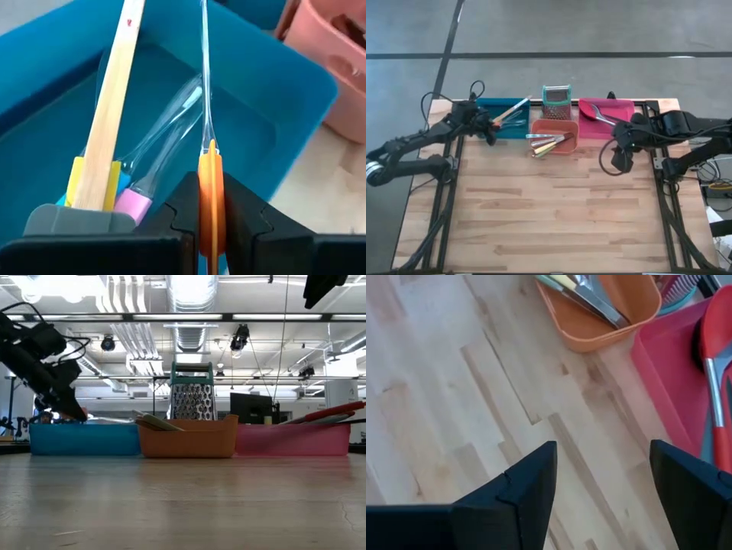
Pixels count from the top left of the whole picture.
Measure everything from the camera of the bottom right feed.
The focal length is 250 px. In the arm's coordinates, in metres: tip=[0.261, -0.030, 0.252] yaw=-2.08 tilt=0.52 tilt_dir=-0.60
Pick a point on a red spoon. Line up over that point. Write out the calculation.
Red spoon: at (720, 344)
Spot straight below the gripper: (583, 451)
Error right in the image ≈ 0.199 m
Error up in the image ≈ 0.157 m
Image right, in the arm's axes = (cos(yaw), sin(yaw)) = (cos(-2.08), sin(-2.08)) = (-0.487, -0.873)
Image up, in the arm's axes = (-sin(yaw), cos(yaw)) = (0.873, -0.487)
Move = error right · image right + error up · image up = 0.199 · (-0.487, -0.873) + 0.157 · (0.873, -0.487) = (0.040, -0.250) m
Target = tip + move = (0.261, -0.030) + (0.040, -0.250) = (0.301, -0.280) m
Distance to move = √(0.040² + (-0.250)²) = 0.253 m
Lined up to begin with (within 0.02 m)? 0.253 ≥ 0.02, so no
